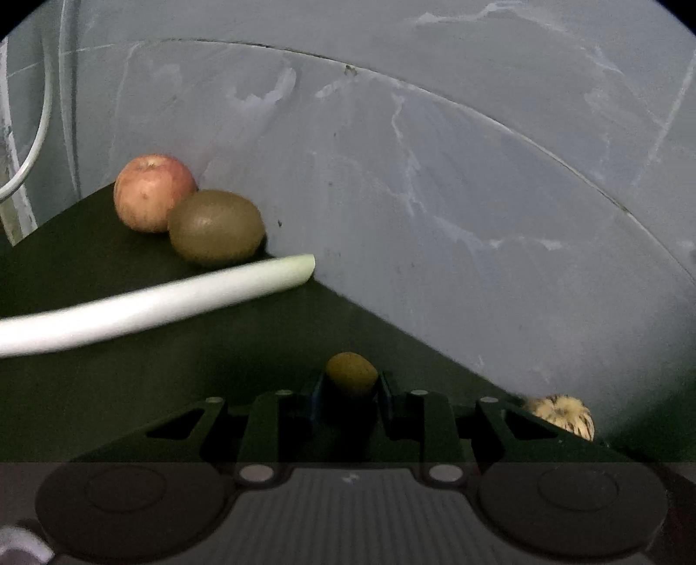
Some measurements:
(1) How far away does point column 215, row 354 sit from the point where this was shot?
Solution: about 0.170 metres
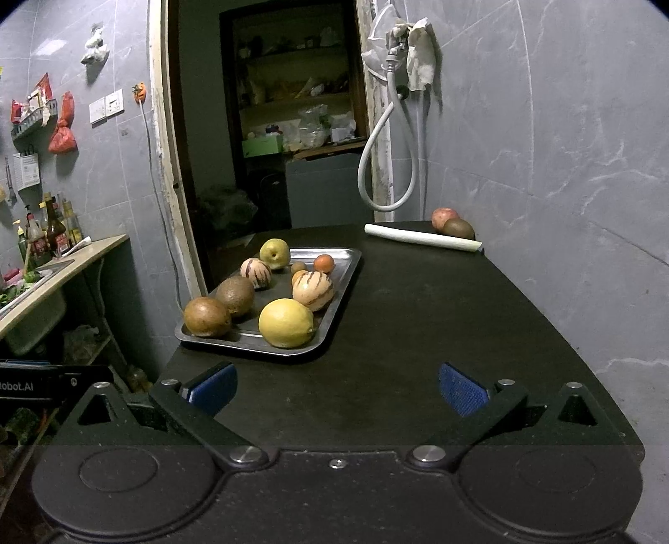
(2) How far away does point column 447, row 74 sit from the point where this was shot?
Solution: about 0.558 metres
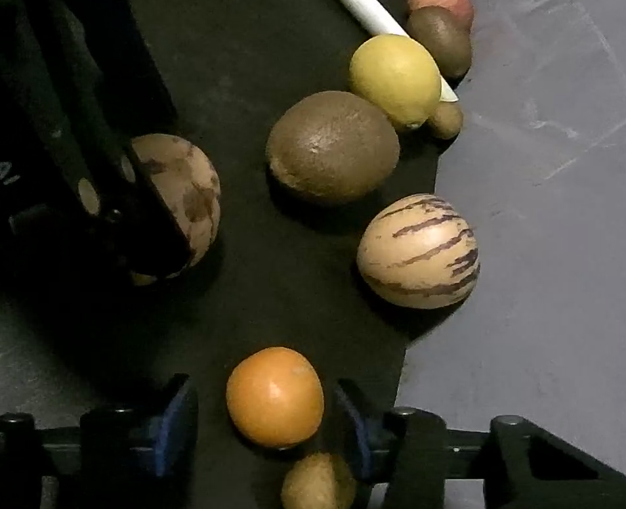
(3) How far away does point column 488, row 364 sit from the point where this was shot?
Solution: about 0.179 metres
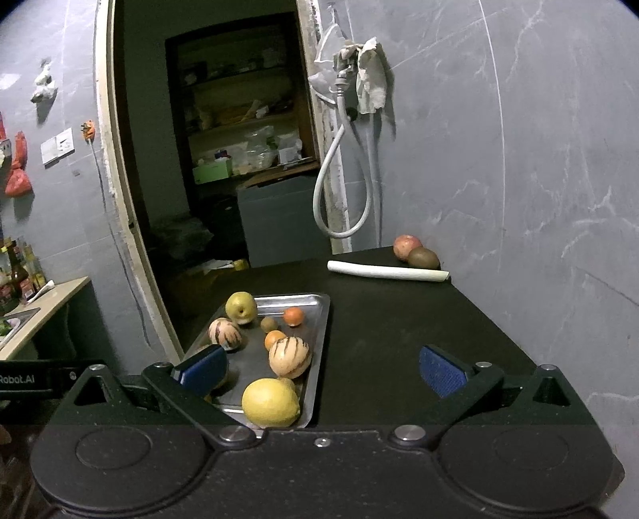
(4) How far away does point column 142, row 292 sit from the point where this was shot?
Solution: about 0.964 metres
